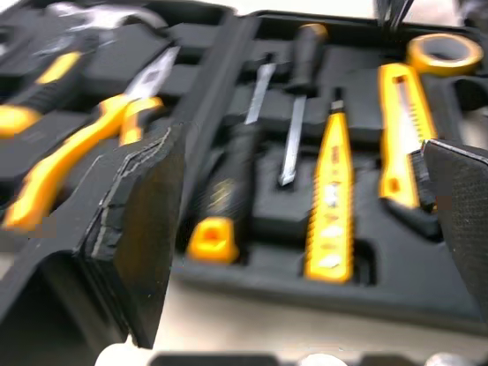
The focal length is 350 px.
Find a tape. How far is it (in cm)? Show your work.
Location: (444, 55)
Edges: (408, 55), (483, 55)
Size in pixels = 483 − 408 = 75 px
True size ≈ 5.3 cm
Depth = focal length × true size / size in pixels = 350 × 5.3 / 75 = 24.7 cm
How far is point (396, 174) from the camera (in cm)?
17.9
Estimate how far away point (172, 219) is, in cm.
8.5
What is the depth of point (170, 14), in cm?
30.1
